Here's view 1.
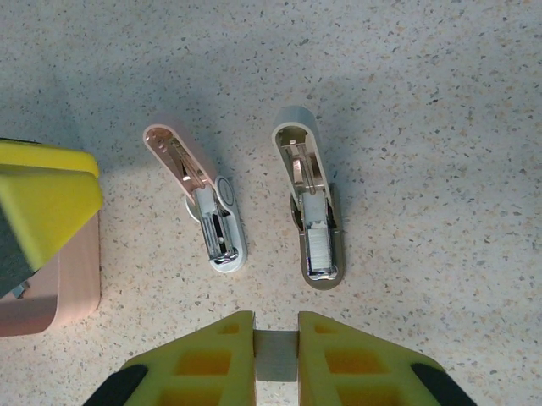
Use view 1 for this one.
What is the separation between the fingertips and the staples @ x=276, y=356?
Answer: Roughly 7 millimetres.
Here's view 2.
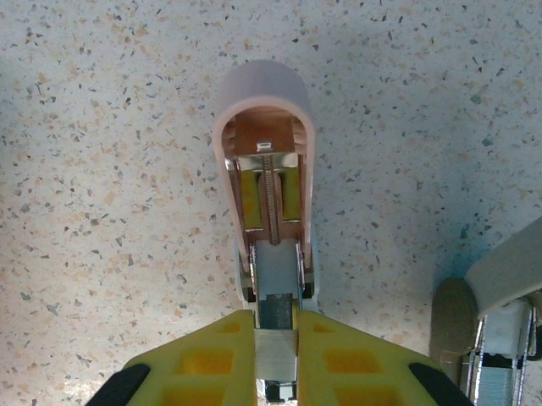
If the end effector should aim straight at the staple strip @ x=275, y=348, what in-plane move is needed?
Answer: Just 0 millimetres to the left and 6 millimetres down.
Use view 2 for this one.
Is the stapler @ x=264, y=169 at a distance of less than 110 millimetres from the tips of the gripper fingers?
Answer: Yes.
